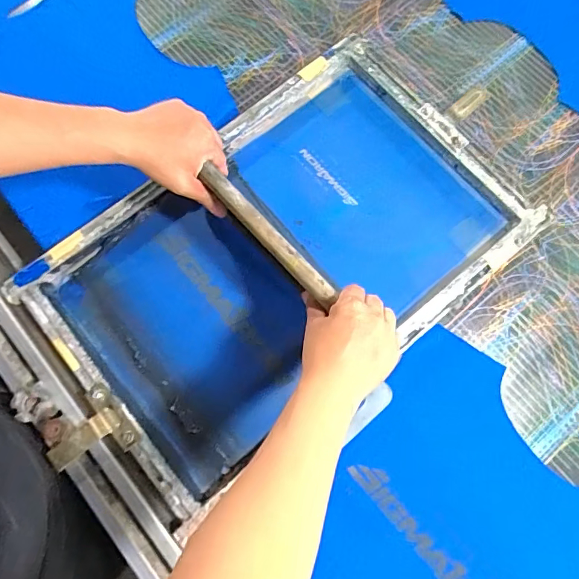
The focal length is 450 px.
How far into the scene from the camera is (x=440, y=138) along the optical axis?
25.89 inches

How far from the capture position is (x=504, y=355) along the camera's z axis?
0.62m

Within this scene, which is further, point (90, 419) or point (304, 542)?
point (90, 419)

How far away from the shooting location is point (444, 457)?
58.6cm

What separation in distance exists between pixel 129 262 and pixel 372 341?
367 mm

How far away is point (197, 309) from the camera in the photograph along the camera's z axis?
0.62 meters

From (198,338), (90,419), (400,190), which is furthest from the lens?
(400,190)

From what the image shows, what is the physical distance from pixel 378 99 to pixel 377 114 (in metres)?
0.03

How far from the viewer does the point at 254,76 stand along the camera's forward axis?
69.0 cm

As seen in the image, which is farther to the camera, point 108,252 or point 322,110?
point 322,110

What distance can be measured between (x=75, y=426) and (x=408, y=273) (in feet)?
1.54

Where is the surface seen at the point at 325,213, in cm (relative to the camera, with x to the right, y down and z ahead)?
(5.0, -11.0, 64.6)

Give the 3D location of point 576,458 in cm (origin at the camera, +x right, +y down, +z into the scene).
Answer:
(35.8, 21.0, 59.6)

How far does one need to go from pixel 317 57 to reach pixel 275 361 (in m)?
0.47

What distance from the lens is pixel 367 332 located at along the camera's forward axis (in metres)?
0.42

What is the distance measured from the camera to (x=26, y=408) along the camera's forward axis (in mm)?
527

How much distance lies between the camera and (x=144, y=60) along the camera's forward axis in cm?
68.6

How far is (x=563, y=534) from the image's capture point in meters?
0.57

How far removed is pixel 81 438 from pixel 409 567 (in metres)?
0.41

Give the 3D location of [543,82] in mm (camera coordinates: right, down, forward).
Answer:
(397, -327, 709)

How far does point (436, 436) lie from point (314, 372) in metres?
0.26

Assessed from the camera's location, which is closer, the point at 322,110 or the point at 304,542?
the point at 304,542

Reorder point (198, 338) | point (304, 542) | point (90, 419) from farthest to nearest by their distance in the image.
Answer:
point (198, 338) → point (90, 419) → point (304, 542)
